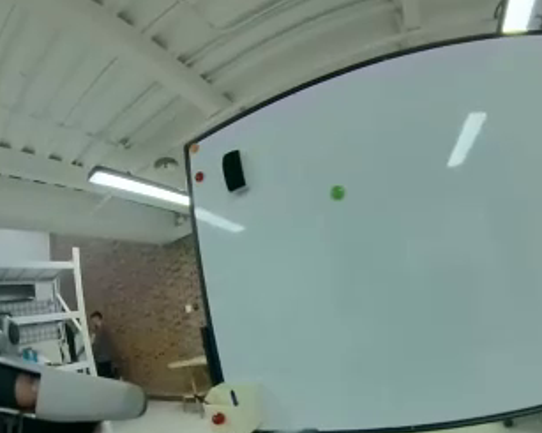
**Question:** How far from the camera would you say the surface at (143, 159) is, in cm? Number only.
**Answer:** 278.0

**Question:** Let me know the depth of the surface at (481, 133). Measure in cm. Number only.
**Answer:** 50.1

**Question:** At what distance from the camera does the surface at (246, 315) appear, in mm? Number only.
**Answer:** 666

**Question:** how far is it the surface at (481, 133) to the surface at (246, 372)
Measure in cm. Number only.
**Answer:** 82.5

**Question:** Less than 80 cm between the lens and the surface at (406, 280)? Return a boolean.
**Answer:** true

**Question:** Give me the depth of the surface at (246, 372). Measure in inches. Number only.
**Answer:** 24.9

